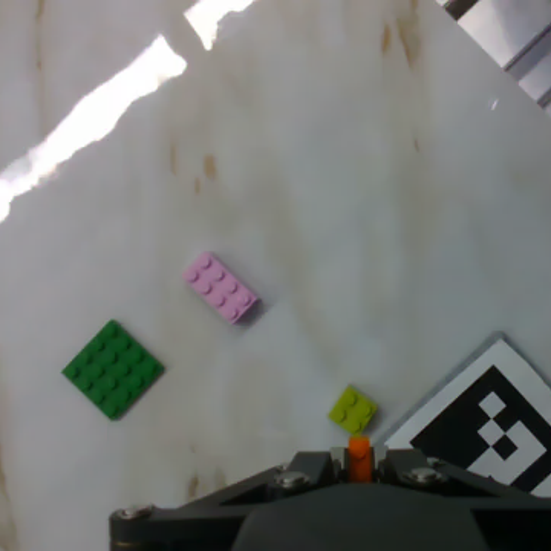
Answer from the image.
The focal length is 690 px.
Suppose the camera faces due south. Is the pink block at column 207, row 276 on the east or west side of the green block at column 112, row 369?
west

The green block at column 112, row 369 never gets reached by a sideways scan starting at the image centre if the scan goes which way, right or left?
right

